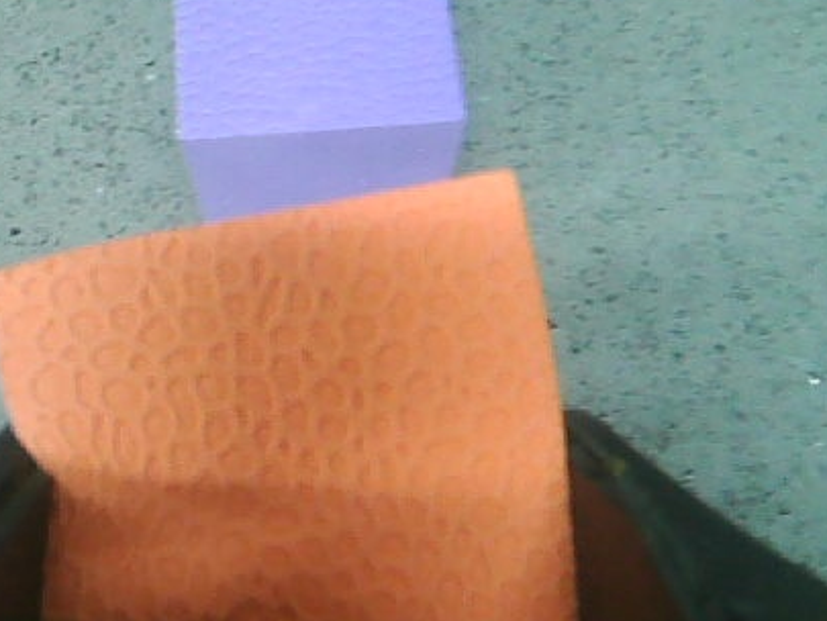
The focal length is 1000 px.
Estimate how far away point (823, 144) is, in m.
0.27
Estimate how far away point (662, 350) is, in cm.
25.0
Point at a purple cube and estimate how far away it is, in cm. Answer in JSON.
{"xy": [319, 72], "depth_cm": 21.5}
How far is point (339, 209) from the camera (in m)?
0.11
